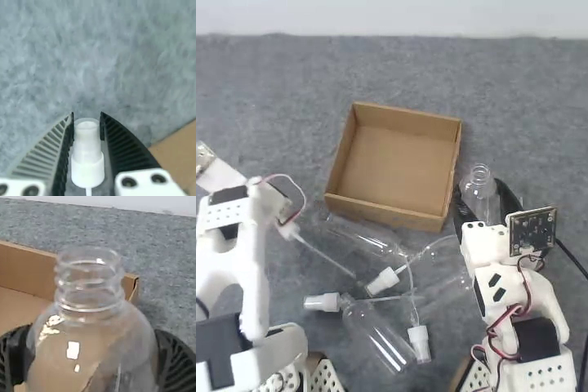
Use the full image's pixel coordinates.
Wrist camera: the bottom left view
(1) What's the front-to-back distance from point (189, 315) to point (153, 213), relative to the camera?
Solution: 143mm
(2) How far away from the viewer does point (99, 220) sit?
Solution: 472mm
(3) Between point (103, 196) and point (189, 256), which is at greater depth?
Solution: point (103, 196)
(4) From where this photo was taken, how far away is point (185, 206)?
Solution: 461mm
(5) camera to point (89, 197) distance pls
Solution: 486mm
